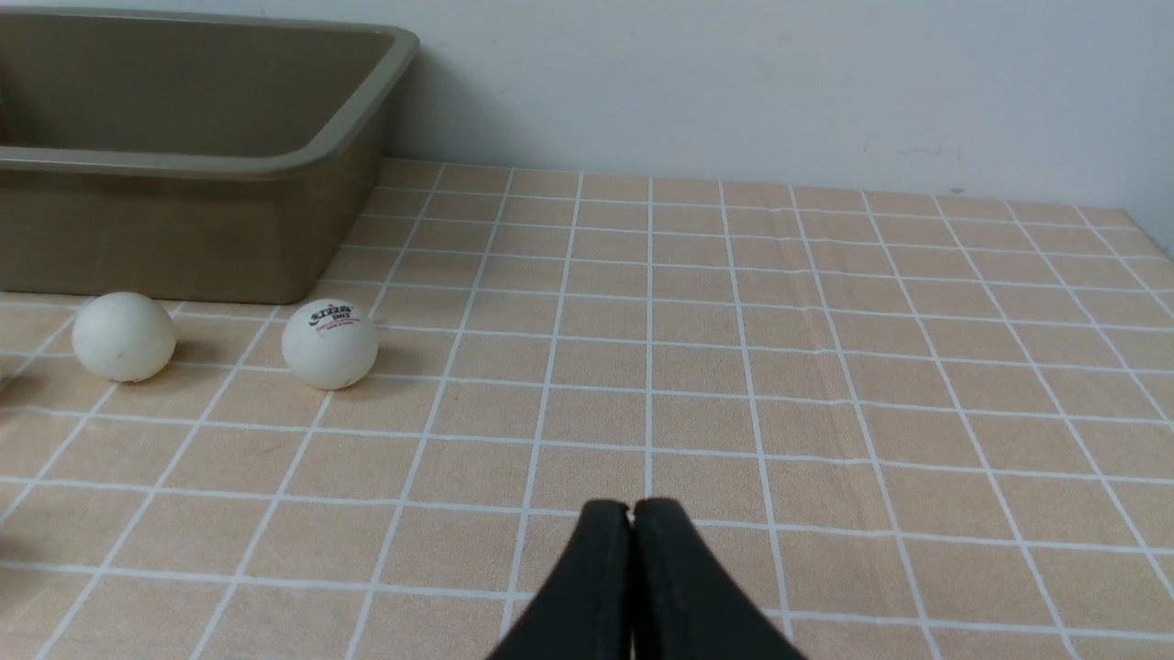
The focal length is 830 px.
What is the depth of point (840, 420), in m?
0.371
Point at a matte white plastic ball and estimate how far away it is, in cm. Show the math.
Pixel: (124, 328)
Opposite edges: (123, 292), (123, 381)
Span in the image = 381 - 292 = 89 px
Actual span: about 3.9 cm
Depth = focal length * actual span / span in the image = 830 * 3.9 / 89 = 36.4 cm
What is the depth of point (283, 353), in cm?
36.1
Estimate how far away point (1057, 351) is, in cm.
42.3
